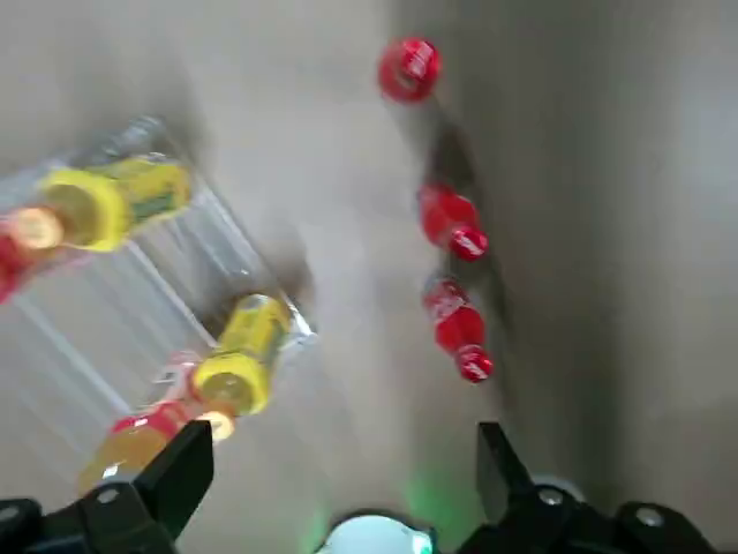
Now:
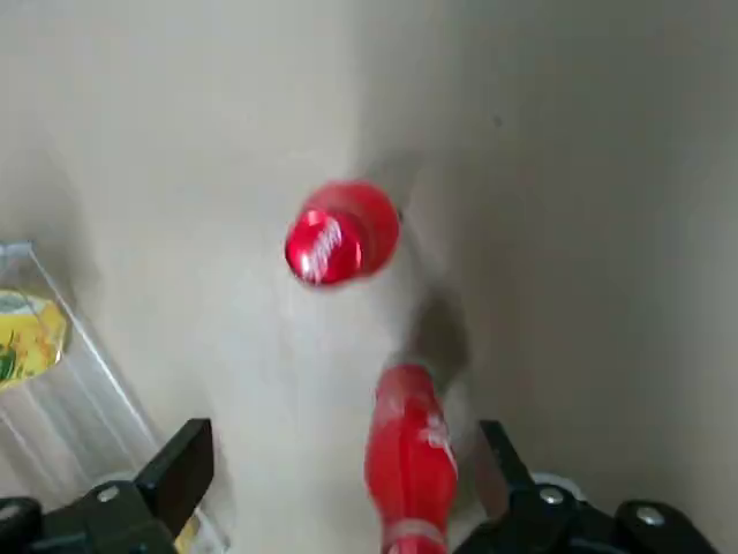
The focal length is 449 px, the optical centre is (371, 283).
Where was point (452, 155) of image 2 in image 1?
[456, 26]
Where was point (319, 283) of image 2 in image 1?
[415, 76]
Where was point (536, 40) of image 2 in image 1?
out of view
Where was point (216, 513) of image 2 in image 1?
[304, 305]
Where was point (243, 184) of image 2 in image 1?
[312, 60]
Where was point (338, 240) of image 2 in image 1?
[423, 53]
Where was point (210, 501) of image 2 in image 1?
[302, 298]
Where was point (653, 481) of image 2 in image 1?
[597, 249]
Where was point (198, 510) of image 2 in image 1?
[291, 306]
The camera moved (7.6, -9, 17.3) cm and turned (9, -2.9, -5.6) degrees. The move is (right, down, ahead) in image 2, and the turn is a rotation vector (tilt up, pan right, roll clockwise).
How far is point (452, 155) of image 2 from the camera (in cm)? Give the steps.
Match in image 1: (456, 26)
Lens distortion: small
Without the rotation = (456, 26) rotated by (-9, 2.9, 5.6) degrees = (493, 120)
Shift in x = 493 - 452 = 41 px
Pixels from centre = 493 - 371 = 122 px
Depth = (focal length · move right - pixels from centre · move ahead) / shift = (449 · 7.6 - 122 · 17.3) / 41 = (3412.4 - 2110.6) / 41 = 1301.8 / 41 = 31.8 cm
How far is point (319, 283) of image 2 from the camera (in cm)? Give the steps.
Match in image 1: (415, 76)
Lens distortion: small
Without the rotation = (415, 76) rotated by (-9, 2.9, 5.6) degrees = (451, 161)
Shift in x = 451 - 319 = 132 px
Pixels from centre = 451 - 371 = 80 px
Depth = (focal length · move right - pixels from centre · move ahead) / shift = (449 · 7.6 - 80 · 17.3) / 132 = (3412.4 - 1384) / 132 = 2028.4 / 132 = 15.4 cm
